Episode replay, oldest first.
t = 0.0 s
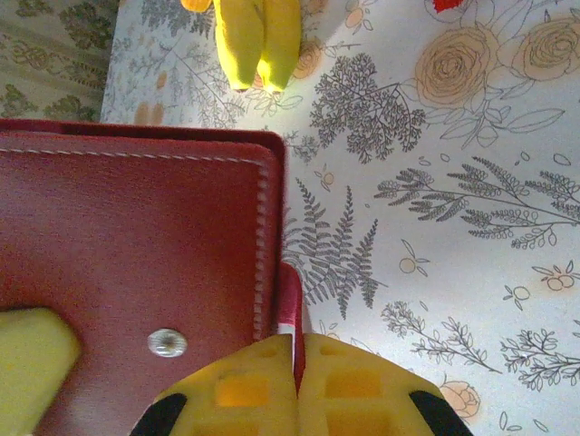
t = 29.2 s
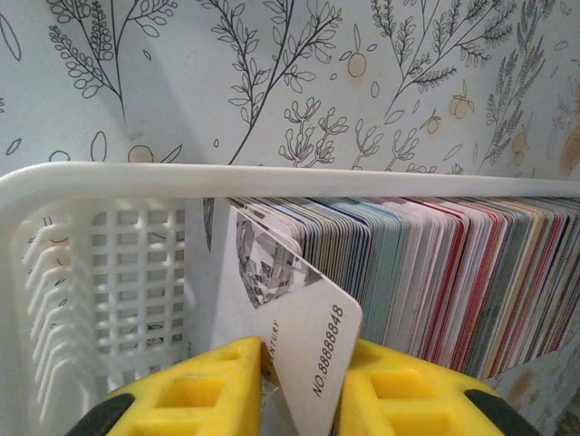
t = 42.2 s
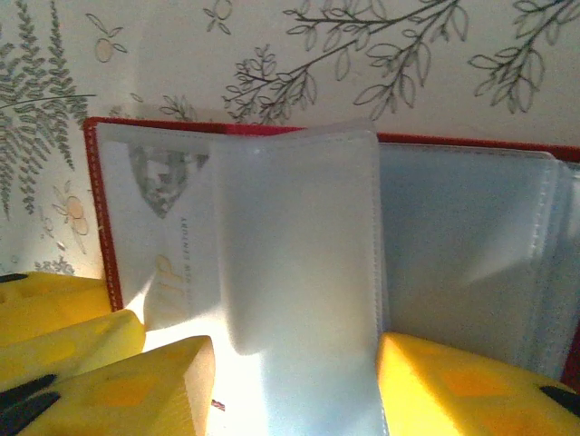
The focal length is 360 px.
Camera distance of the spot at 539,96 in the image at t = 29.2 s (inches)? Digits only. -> 8.0
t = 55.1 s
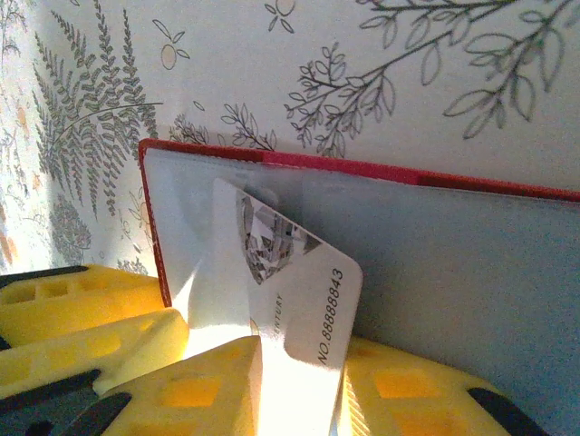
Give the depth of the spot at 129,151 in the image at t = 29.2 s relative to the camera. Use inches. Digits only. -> 4.4
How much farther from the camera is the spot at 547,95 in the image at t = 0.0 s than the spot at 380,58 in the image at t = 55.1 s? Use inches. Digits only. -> 3.0
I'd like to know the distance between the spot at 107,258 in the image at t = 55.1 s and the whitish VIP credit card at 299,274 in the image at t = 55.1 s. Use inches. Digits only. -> 6.0
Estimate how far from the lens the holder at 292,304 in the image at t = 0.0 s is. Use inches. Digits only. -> 3.7
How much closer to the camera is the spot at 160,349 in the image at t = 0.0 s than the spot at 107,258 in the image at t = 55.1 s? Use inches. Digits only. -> 4.0
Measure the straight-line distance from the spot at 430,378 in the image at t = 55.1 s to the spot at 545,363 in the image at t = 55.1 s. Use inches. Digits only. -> 0.9
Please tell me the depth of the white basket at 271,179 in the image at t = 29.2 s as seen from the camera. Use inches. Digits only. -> 3.7
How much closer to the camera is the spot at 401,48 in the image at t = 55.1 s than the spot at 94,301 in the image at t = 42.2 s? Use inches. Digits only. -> 2.9
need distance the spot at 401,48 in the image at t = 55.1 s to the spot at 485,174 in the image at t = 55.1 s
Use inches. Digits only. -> 1.2
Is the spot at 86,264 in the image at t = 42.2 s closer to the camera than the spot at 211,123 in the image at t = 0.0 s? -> yes
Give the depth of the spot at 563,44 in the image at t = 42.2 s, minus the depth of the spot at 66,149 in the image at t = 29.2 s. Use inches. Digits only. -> -1.5
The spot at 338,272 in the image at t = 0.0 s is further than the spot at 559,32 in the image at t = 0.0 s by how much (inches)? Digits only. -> 2.6
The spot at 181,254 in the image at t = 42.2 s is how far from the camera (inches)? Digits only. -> 4.4
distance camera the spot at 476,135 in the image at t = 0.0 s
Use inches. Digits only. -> 6.6
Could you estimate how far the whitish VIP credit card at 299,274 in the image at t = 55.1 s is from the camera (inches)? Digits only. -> 3.3
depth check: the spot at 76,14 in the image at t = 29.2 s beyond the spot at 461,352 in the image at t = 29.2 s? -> no
